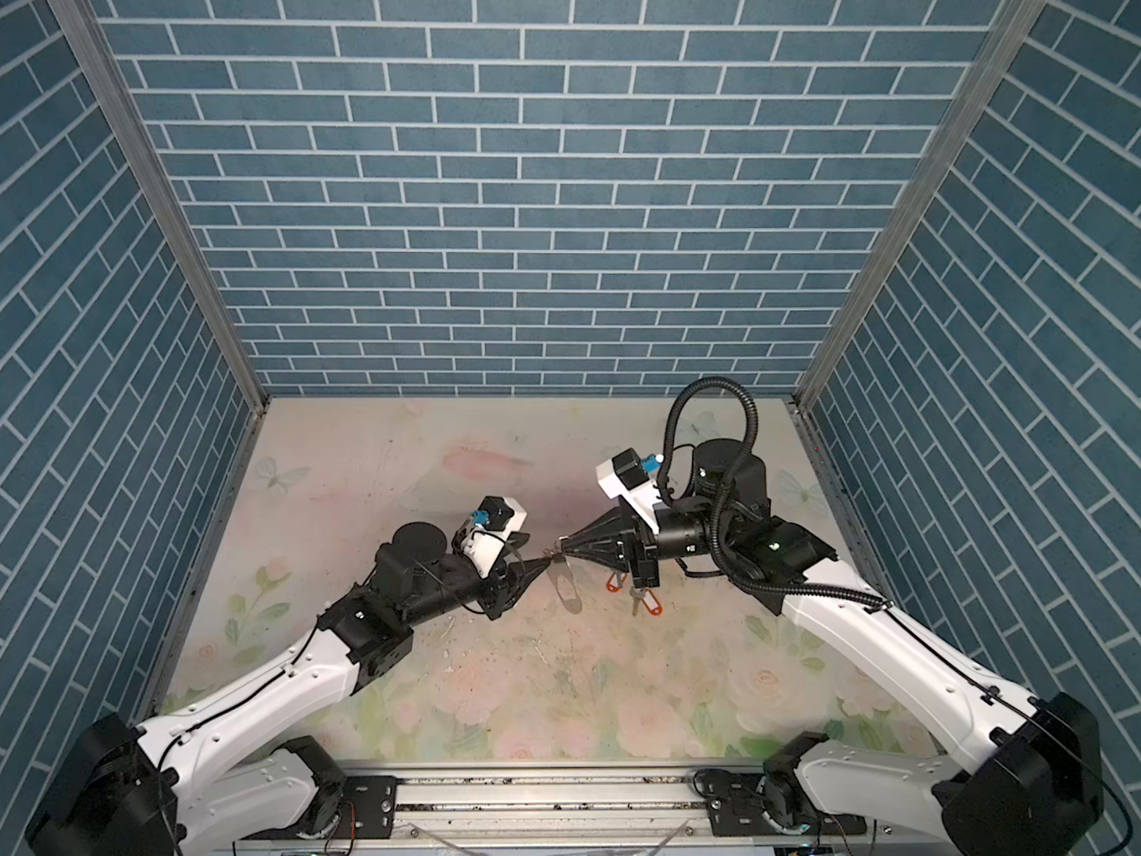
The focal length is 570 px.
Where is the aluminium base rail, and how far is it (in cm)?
(658, 802), 76.9 cm
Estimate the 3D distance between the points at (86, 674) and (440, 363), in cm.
77.1
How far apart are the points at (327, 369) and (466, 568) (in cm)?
71.7
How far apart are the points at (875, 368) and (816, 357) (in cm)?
15.0
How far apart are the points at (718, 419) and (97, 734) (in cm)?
111.7
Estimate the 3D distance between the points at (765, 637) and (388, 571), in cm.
64.6
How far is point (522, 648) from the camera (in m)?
0.893
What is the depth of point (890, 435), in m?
1.006
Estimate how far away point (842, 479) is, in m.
1.161
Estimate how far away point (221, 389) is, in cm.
113.5
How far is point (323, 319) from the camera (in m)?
1.111
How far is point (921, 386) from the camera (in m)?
0.923
